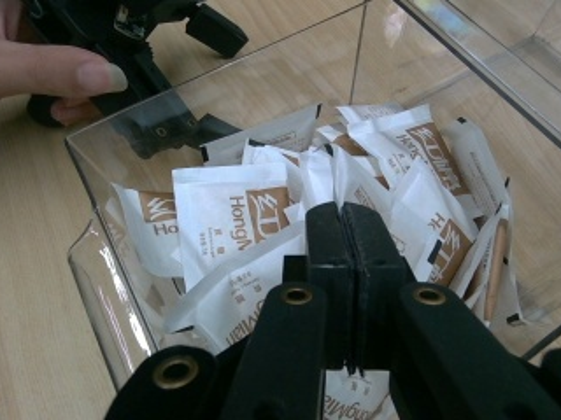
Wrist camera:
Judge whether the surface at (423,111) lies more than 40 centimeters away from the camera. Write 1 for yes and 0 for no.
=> 0
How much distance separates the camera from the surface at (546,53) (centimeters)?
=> 28.6 centimeters
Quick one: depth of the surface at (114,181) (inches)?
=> 6.7 inches
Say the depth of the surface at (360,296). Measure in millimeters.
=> 80 millimeters
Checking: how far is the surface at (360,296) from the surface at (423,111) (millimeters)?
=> 152 millimeters
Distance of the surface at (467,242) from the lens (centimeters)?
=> 16.6 centimeters
